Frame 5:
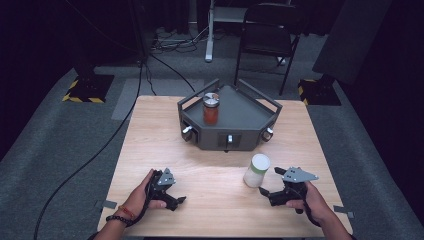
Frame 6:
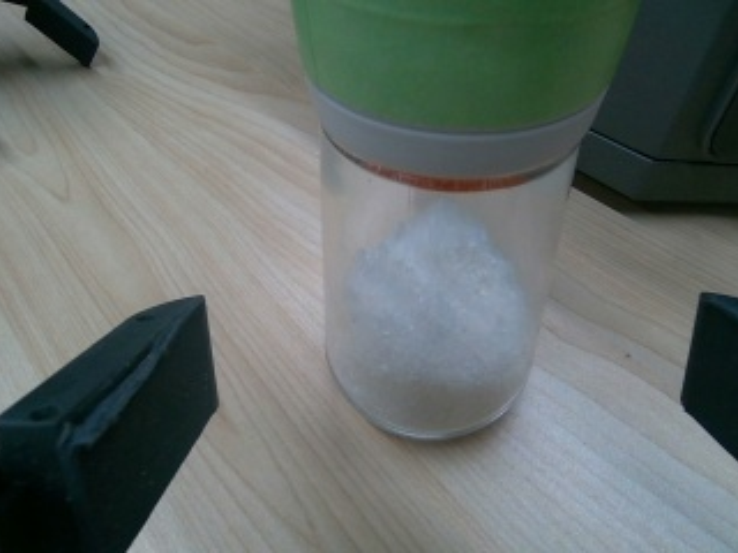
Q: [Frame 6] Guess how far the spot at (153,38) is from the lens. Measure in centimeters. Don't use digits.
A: twenty-nine centimetres
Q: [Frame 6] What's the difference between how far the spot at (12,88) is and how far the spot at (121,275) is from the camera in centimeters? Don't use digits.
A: eight centimetres
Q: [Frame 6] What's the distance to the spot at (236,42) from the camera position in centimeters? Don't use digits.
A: twenty-nine centimetres
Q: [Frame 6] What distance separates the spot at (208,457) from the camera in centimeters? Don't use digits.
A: fifteen centimetres
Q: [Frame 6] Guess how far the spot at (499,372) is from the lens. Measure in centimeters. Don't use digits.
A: thirteen centimetres
